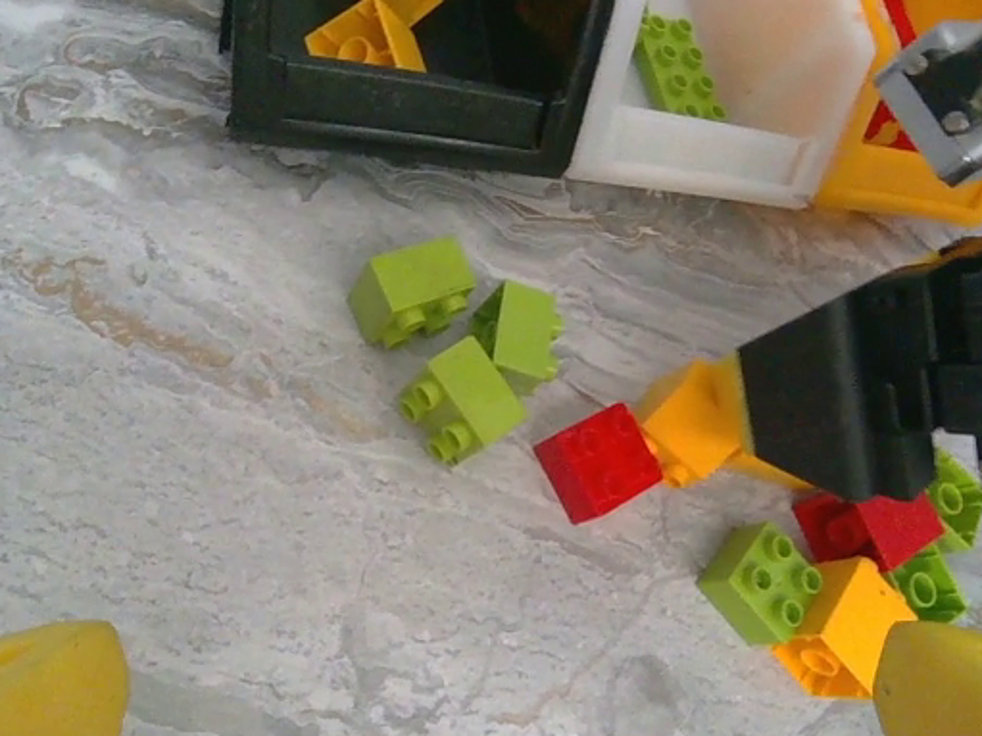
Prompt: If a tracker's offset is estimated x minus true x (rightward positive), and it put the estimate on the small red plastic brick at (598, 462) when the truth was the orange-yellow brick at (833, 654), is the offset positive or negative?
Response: Negative

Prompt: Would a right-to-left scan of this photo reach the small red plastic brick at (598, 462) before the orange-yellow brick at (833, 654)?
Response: No

